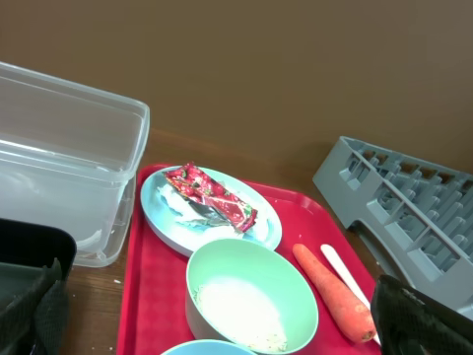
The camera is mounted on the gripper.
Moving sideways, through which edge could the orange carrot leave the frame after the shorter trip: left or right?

right

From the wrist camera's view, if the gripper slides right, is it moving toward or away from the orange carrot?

toward

